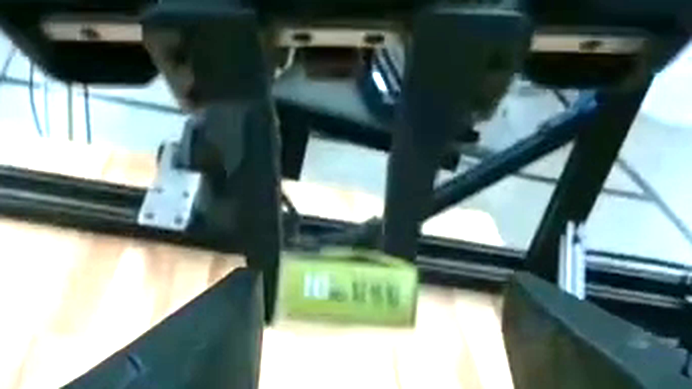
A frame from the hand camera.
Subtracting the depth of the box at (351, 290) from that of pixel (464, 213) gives 75 cm.
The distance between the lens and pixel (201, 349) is 8 cm.
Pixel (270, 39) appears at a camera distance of 17 cm.
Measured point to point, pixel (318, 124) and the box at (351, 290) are 84 cm apart.
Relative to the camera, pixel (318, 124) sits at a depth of 97 cm.
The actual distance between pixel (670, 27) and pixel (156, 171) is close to 67 cm.
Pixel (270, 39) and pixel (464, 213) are 74 cm apart.
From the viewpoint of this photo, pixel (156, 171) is 76 cm away.
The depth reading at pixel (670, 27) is 16 cm.
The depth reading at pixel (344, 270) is 14 cm.
